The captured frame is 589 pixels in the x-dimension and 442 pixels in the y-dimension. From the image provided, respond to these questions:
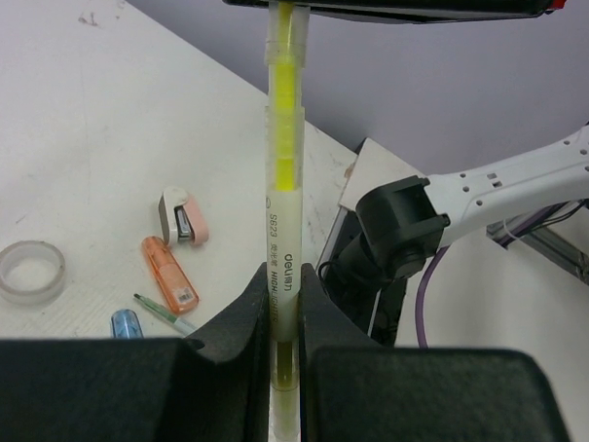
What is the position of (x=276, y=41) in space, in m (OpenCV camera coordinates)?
(-0.004, -0.045, 0.095)

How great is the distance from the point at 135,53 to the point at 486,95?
52.4 cm

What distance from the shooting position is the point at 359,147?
0.68 m

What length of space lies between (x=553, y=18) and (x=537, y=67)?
0.206 ft

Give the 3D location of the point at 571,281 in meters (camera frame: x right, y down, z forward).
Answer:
(0.551, 0.121, 0.727)

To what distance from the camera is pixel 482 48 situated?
1.754ft

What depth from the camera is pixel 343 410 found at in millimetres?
33

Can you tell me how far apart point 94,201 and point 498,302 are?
1.900ft

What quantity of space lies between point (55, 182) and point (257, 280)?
1.143 feet

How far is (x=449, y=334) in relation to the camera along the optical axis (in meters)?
0.49

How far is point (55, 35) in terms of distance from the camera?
0.50m

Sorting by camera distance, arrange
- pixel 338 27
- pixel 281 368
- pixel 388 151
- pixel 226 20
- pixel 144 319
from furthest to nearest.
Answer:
pixel 388 151 > pixel 226 20 > pixel 338 27 > pixel 144 319 > pixel 281 368

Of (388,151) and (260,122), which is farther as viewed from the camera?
(388,151)

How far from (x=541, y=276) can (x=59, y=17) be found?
881 millimetres

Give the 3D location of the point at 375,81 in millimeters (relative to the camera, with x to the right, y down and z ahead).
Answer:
(131, -226, 613)

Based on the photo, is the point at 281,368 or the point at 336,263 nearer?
the point at 281,368

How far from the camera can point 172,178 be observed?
0.45 m

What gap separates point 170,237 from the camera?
1.246ft

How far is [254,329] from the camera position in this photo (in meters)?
0.09

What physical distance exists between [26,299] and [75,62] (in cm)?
32.5

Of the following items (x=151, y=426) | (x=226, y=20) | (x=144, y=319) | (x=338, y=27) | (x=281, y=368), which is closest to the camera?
(x=151, y=426)

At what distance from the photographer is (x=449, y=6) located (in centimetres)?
9.6

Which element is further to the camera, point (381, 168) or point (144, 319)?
point (381, 168)
